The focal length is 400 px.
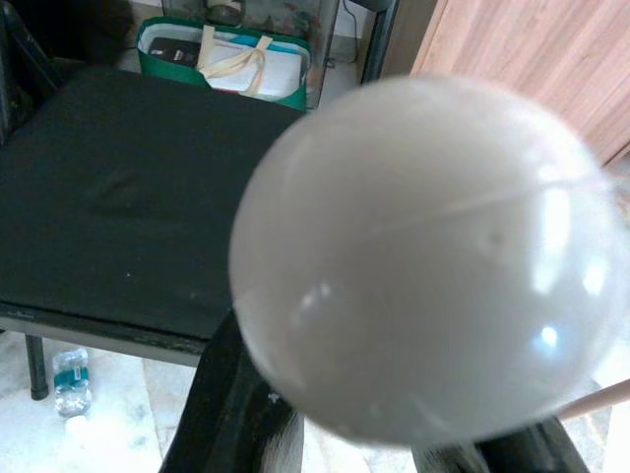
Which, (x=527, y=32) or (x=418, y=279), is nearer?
(x=418, y=279)

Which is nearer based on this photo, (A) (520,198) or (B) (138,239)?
(A) (520,198)

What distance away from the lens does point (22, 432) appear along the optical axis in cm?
65.7

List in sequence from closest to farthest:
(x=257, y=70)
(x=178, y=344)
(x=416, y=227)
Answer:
(x=416, y=227)
(x=178, y=344)
(x=257, y=70)

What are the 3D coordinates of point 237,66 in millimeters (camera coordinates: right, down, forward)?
(-182, -374, 885)

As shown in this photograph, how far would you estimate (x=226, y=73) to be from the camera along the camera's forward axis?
0.868 meters

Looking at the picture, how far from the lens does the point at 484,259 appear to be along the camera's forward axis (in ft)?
0.218

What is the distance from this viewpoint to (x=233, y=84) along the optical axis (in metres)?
0.856

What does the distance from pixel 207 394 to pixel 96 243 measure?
400 millimetres

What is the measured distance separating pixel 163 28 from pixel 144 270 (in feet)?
2.415

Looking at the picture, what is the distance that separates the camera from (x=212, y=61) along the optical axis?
0.880 metres

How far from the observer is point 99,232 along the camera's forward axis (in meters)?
0.412

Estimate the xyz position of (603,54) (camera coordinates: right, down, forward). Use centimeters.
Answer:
(53.9, -34.2, 75.7)

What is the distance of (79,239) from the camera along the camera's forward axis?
0.403 m

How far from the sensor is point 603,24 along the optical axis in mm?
706

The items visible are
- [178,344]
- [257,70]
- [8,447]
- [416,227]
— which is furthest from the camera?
[257,70]

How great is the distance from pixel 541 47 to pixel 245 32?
24.86 inches

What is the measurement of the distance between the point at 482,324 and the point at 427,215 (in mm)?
20

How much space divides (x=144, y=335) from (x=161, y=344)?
18mm

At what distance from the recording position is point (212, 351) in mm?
70

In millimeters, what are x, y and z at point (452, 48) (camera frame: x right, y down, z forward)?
(246, -346, 740)

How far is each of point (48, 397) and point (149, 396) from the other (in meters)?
0.165
